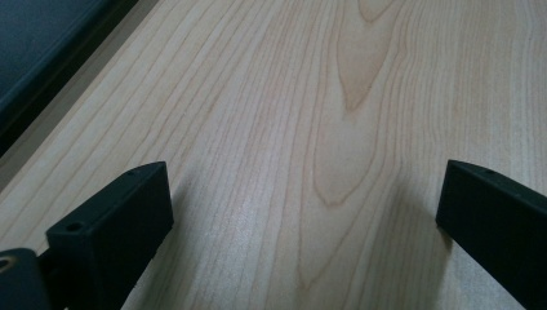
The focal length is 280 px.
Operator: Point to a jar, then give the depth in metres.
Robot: Can't see any jar
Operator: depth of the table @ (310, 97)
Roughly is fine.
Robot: 0.12m
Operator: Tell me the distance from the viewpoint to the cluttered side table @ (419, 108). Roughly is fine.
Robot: Not in view
